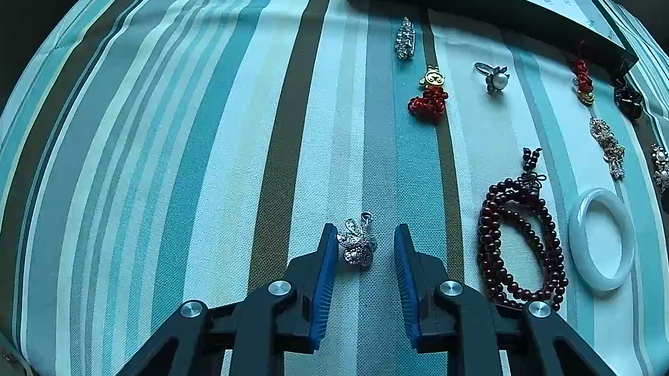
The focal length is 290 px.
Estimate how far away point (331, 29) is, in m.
0.194
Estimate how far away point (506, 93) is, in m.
0.185
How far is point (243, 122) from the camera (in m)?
0.152
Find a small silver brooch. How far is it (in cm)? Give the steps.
Position in the image: (357, 243)
Opposite edges: (352, 218), (361, 267)
Size in the image = √((361 - 352)² + (267 - 218)²) = 50 px
Physical size ≈ 2.2 cm
Distance = focal length × physical size / size in the image = 290 × 2.2 / 50 = 12.8 cm
